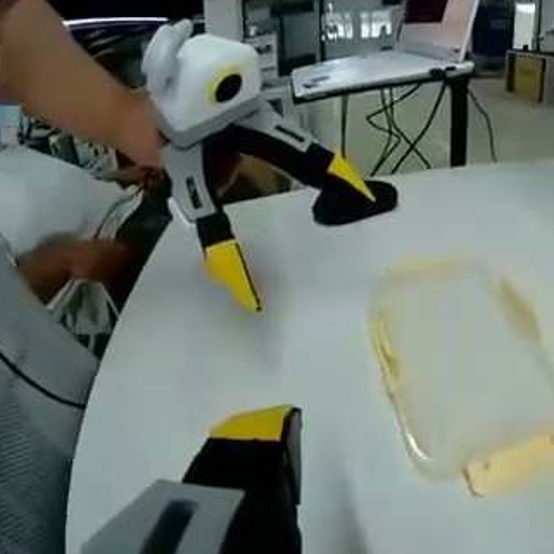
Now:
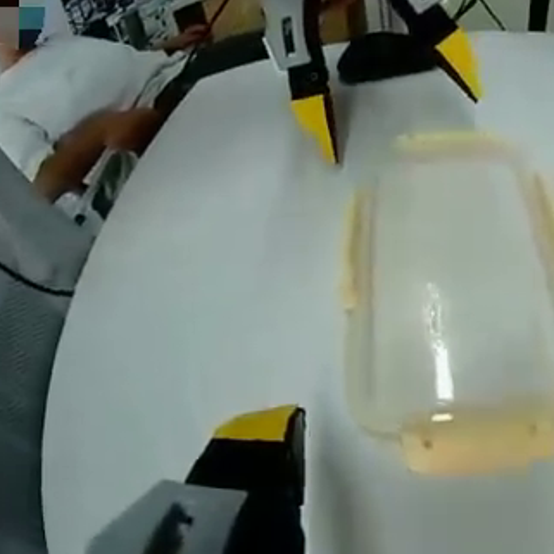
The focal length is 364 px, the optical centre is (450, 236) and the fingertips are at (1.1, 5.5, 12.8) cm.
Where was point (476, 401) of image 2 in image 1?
[504, 432]
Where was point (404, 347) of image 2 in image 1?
[439, 410]
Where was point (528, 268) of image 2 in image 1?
[512, 341]
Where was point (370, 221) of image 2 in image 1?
[390, 329]
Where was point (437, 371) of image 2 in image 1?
[469, 420]
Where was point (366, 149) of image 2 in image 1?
[360, 278]
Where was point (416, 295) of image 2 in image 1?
[436, 374]
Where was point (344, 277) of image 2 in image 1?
[382, 370]
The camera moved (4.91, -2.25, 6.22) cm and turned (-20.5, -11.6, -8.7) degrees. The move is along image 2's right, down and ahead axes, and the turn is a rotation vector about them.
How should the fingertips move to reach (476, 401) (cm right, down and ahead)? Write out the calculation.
Same point in image 1: (504, 432)
Lens distortion: too large to triangulate
Estimated depth ≈ 14.5 cm
Right of the camera ≈ 1.1 cm
Down from the camera ≈ 7.1 cm
From the fingertips = (right, down, depth) - fingertips = (1.1, 7.1, 14.5) - (1.1, 5.5, 12.8) = (0.0, 1.6, 1.7) cm
Between the fingers? no
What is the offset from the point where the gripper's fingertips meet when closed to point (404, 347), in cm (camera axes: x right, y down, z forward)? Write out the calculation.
Same point in image 1: (439, 410)
Lens distortion: significant, but it mostly cancels in the depth
Without the rotation = (439, 410) rotated by (20.5, 11.6, 8.7) degrees = (497, 271)
Parallax in x = 497 - 404 = 93 px
Pixels from centre = 497 - 450 = 47 px
Depth = (focal length · move right - pixels from centre · move ahead) / parallax = (364 · 4.91 - 47 · 6.22) / 93 = (1787.24 - 292.34) / 93 = 1494.9 / 93 = 16.1 cm
Right of the camera ≈ -2.1 cm
Down from the camera ≈ 5.1 cm
From the fingertips = (right, down, depth) - fingertips = (-2.1, 5.1, 16.1) - (1.1, 5.5, 12.8) = (-3.2, -0.4, 3.3) cm
Between the fingers? no
